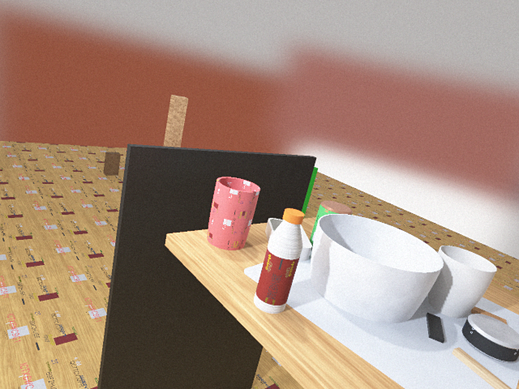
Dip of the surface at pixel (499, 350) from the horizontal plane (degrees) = 90
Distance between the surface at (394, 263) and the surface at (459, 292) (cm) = 13.8
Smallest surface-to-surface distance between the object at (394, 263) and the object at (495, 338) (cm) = 7.4
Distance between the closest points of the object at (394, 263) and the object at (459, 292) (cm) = 1.0
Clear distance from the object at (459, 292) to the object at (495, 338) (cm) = 1.7
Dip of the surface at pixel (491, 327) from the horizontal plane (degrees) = 0
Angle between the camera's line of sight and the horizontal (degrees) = 17
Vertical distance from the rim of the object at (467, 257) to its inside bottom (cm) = 10.9
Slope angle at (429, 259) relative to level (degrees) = 86
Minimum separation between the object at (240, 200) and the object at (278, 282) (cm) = 14.4
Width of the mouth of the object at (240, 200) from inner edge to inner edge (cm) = 8.1
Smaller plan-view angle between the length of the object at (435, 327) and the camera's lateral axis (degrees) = 68
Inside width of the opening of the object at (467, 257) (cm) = 9.6
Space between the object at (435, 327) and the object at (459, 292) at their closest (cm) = 2.8
